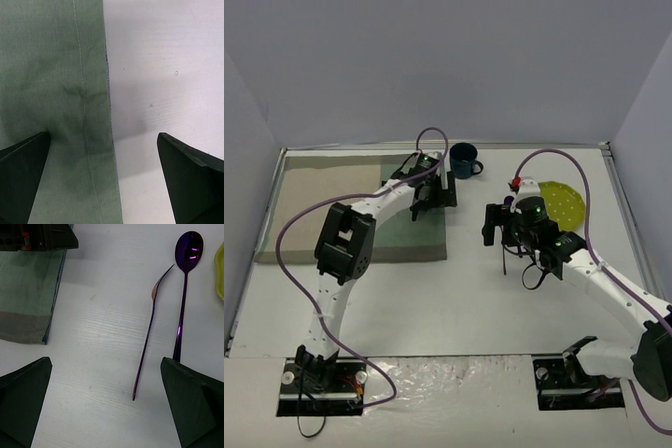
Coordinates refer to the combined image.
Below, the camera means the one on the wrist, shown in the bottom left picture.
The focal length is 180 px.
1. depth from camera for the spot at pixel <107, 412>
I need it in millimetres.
285 millimetres
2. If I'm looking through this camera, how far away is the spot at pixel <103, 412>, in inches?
11.2 inches
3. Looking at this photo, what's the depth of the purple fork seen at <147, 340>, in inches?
11.2 inches
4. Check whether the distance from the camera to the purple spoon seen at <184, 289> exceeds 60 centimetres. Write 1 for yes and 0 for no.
0
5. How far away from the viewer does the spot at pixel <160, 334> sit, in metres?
0.283 metres
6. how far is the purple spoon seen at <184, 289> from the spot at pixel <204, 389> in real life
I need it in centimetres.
22.9 centimetres
